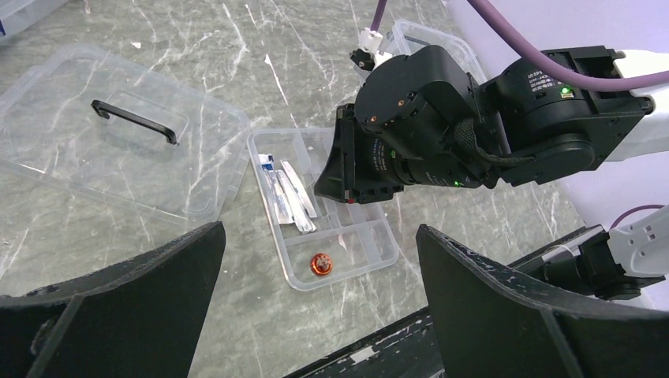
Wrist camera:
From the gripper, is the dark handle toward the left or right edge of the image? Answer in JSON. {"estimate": "left"}
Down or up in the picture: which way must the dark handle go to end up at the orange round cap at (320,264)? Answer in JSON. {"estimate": "down"}
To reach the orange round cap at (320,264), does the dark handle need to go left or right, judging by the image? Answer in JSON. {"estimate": "right"}
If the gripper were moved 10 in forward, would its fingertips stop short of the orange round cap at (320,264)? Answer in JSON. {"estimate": false}
